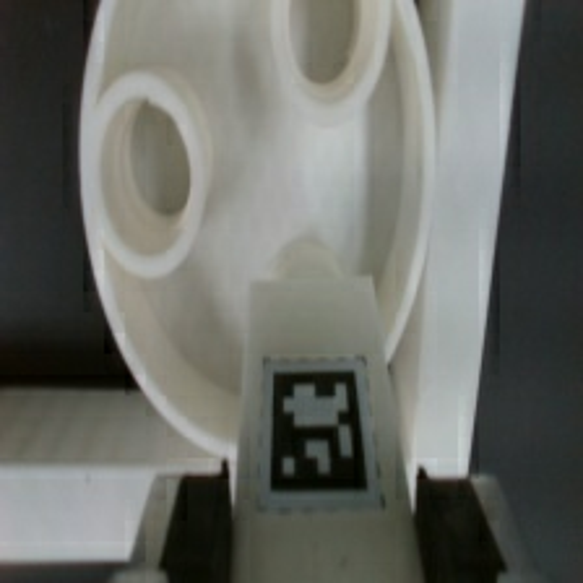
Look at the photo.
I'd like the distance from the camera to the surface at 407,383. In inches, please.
5.6 inches

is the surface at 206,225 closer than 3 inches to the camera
no

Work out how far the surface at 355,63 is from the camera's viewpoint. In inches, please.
5.1 inches

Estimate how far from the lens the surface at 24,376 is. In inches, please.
6.1 inches

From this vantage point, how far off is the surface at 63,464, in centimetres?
13.3 centimetres

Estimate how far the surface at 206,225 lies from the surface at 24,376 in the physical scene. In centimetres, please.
7.8 centimetres

